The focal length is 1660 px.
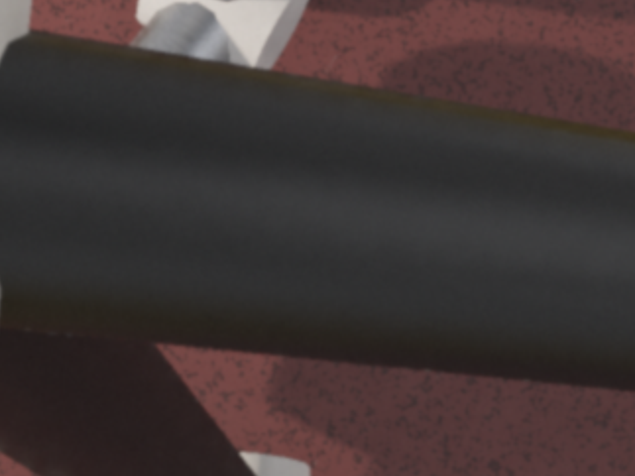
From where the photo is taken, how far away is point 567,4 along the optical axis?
1034 mm

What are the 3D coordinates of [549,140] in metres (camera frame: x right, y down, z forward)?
(0.043, -0.018, 0.309)

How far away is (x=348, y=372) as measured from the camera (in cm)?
96.1

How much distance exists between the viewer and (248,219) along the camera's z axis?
27.5cm

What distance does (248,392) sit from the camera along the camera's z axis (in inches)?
37.55

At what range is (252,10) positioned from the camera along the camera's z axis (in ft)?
2.882

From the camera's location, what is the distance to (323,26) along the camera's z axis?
101.9cm

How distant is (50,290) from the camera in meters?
0.268

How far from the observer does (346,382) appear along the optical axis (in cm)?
95.9

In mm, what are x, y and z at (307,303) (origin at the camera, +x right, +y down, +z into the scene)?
(-2, 11, 285)

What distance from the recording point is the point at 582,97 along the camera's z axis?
1018mm
